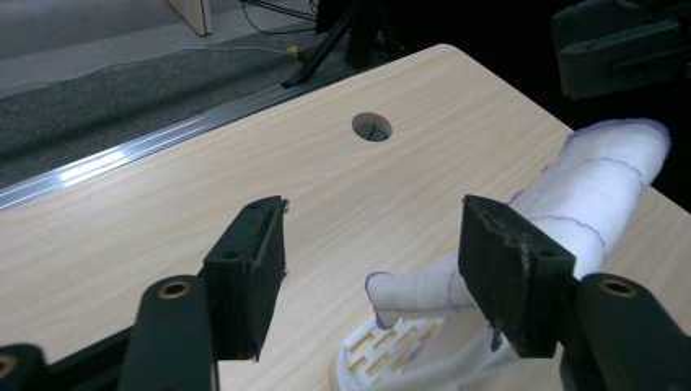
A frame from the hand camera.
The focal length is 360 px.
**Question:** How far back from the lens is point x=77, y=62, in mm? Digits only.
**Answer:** 1247

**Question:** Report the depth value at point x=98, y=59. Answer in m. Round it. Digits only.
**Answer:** 1.27

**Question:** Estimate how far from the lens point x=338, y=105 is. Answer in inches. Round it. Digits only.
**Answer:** 17

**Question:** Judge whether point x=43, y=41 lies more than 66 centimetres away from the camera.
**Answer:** yes

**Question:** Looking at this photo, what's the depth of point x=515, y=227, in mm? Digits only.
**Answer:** 81

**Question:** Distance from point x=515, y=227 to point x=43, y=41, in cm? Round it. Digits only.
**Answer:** 175

